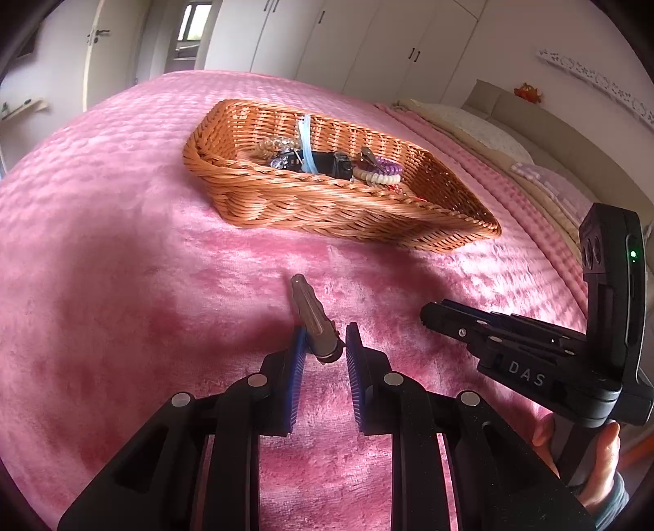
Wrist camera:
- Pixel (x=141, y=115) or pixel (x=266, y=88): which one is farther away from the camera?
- That's pixel (x=266, y=88).
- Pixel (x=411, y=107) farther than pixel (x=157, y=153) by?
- Pixel (x=411, y=107) is farther by 100.1 centimetres.
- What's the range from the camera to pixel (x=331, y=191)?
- Looks like 13.4 centimetres.
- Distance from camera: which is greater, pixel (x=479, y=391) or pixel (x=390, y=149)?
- Pixel (x=390, y=149), by depth.
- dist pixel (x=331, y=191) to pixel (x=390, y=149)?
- Close to 22.7 centimetres.
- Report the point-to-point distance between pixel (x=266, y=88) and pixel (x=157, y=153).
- About 63.0 centimetres.
